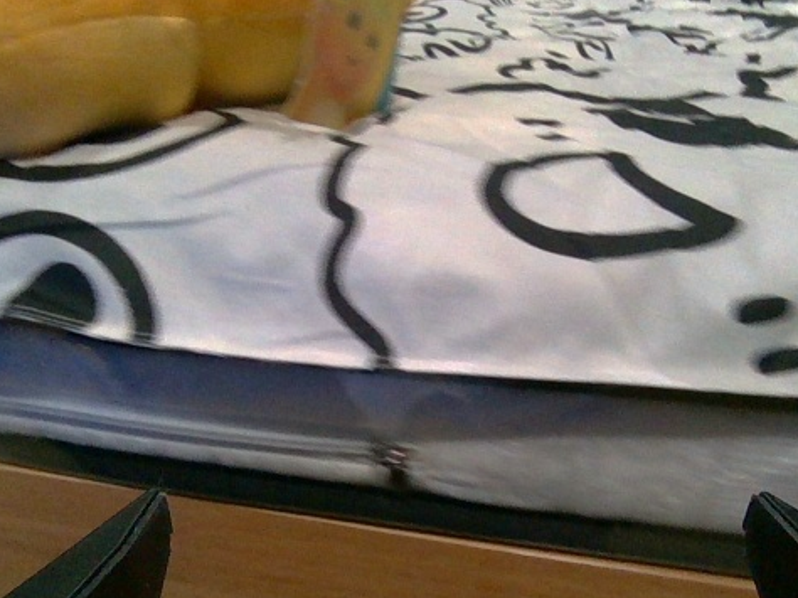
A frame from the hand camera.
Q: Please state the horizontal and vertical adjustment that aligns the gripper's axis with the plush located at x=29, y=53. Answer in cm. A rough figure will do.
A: Go 13 cm to the left and 5 cm up.
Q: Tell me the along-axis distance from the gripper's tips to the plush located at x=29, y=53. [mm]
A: About 175 mm, forward only.
